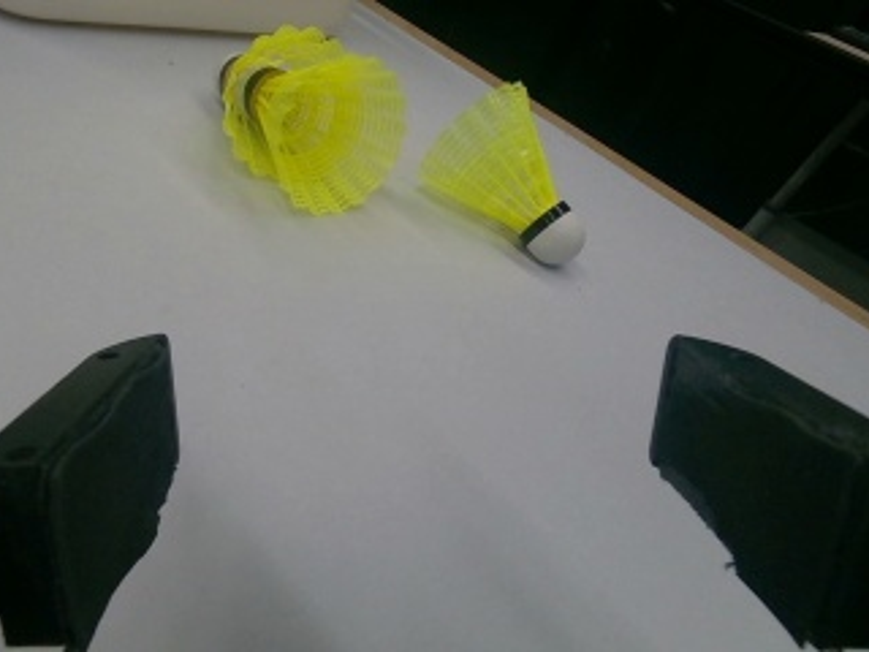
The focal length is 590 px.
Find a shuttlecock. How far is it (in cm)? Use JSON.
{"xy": [313, 96], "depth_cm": 25.6}
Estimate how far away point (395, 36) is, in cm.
49.5
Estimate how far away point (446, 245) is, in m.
0.269
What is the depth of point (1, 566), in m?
0.063
